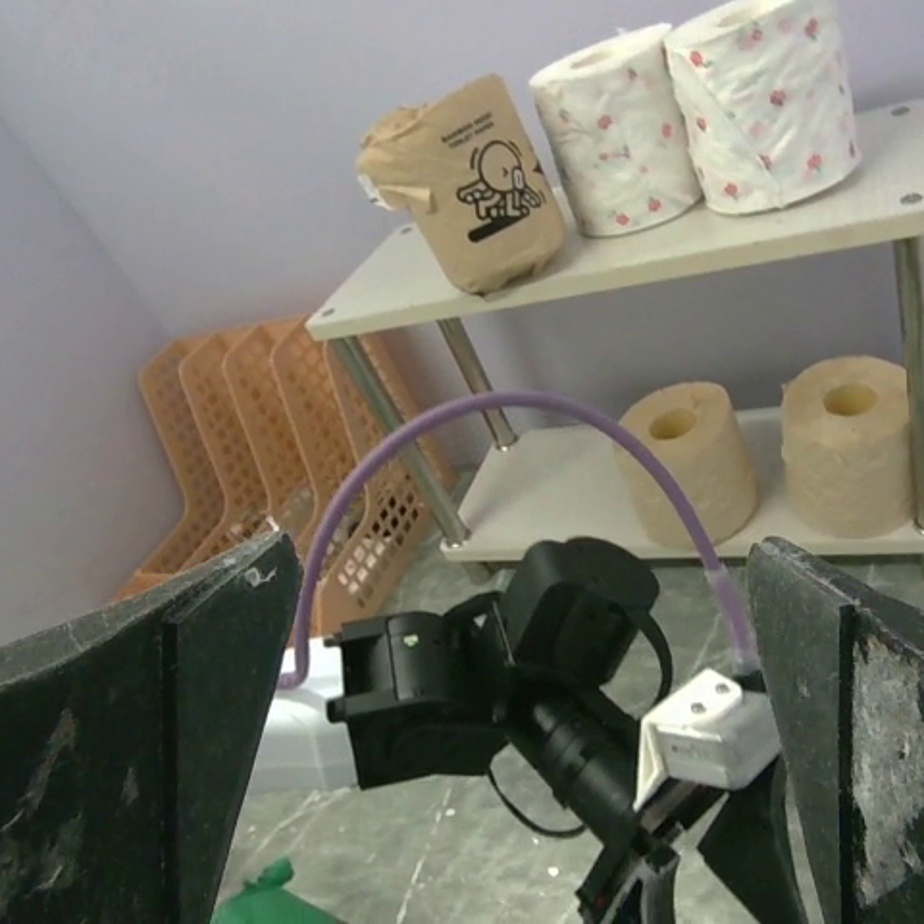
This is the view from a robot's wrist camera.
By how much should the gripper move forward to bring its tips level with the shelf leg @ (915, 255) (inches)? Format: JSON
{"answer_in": 12.3}
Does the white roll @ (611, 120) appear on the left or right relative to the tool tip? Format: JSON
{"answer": "right"}
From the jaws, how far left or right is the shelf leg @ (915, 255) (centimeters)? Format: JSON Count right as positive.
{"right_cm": 22.8}
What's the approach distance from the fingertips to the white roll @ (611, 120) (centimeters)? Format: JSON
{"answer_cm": 41.8}
